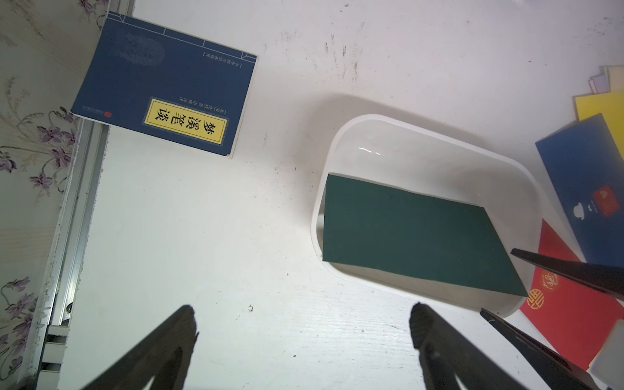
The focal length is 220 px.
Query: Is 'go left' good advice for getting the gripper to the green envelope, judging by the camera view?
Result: no
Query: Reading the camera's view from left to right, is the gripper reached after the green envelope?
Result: no
